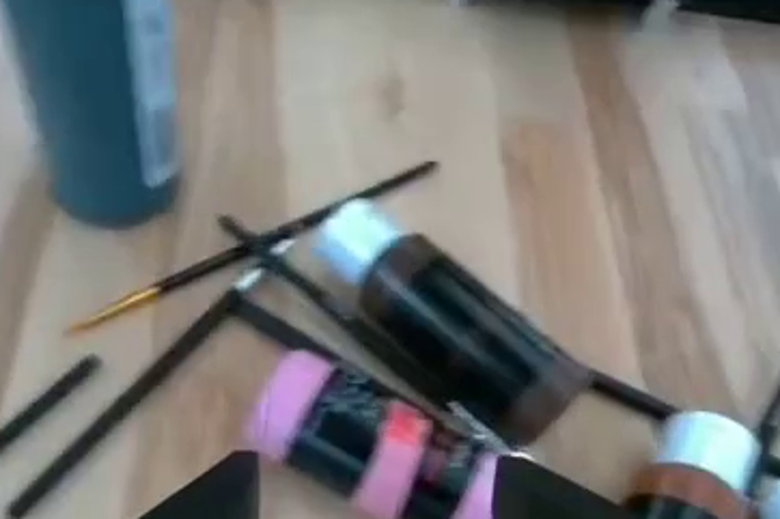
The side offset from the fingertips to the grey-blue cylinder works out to 7.6 centimeters left.
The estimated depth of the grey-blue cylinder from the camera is 20.3 centimeters.
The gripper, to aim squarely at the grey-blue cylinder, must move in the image up.
